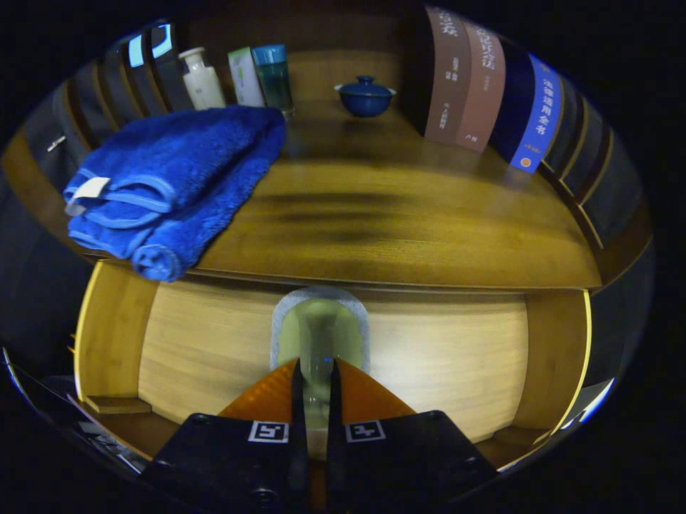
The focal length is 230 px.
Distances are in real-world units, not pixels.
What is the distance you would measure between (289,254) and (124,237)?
116mm

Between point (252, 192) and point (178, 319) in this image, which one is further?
point (178, 319)

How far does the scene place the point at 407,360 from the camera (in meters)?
0.204

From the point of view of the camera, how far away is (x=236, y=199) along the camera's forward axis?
146 millimetres

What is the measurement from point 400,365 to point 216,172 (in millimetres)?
242

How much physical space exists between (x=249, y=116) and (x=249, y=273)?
136mm

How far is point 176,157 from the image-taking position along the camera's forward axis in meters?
0.102

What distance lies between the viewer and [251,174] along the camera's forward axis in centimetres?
16.0

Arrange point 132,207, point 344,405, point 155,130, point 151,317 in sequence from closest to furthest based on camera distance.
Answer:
point 344,405 → point 132,207 → point 155,130 → point 151,317

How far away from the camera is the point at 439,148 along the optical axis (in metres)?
0.206

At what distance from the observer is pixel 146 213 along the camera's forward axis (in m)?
0.103

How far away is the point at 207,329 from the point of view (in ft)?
0.714

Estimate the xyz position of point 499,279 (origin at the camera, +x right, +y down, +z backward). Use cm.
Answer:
(10.0, 1.5, -12.3)

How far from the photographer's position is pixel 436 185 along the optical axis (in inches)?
6.63

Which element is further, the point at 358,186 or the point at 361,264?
the point at 358,186

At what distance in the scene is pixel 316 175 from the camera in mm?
173

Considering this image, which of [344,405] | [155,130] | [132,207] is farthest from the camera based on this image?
[155,130]

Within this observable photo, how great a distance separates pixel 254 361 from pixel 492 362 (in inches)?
10.33

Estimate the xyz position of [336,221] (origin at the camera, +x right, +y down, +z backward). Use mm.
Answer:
(-4, -26, -146)

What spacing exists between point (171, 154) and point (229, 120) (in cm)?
5.3

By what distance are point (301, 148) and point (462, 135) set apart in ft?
0.581

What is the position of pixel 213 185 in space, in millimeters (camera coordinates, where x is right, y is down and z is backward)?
(-84, -55, -131)
